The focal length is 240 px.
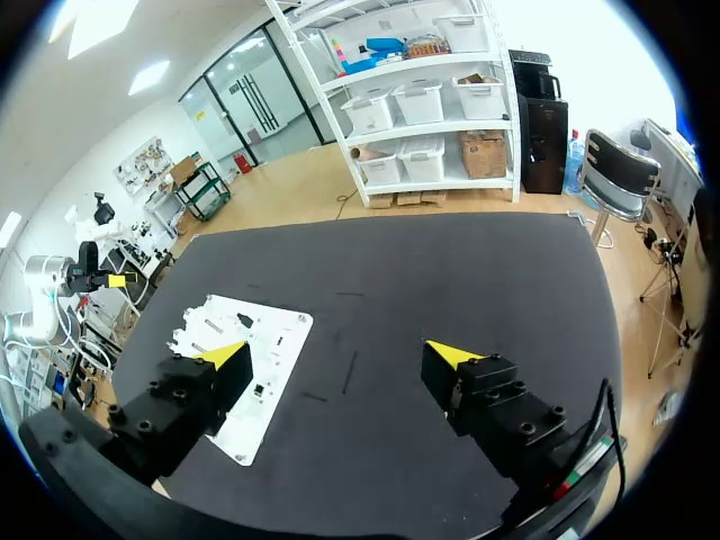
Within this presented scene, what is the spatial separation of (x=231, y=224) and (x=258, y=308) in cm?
237.8

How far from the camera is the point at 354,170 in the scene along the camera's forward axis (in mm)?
1507

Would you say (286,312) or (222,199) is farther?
(222,199)

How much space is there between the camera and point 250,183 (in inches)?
122.22

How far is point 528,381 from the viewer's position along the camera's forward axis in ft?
0.61

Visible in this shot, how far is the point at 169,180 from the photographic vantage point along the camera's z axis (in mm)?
2796

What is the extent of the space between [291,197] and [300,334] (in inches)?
82.59

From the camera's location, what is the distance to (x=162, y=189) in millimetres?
2868

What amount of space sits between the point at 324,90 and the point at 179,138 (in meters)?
3.53

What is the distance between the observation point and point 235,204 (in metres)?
2.81

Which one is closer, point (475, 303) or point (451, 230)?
point (475, 303)

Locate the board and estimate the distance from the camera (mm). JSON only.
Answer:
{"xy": [284, 350], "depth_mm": 330}

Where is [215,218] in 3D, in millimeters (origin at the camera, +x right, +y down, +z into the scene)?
(-1763, -593, 2812)

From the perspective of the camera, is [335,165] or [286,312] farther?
[335,165]

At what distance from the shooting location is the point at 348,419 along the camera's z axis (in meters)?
0.24

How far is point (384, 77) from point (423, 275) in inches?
60.75

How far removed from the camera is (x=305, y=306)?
0.39 metres

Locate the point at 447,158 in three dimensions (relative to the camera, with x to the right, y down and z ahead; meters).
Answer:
(0.707, -0.743, 1.462)
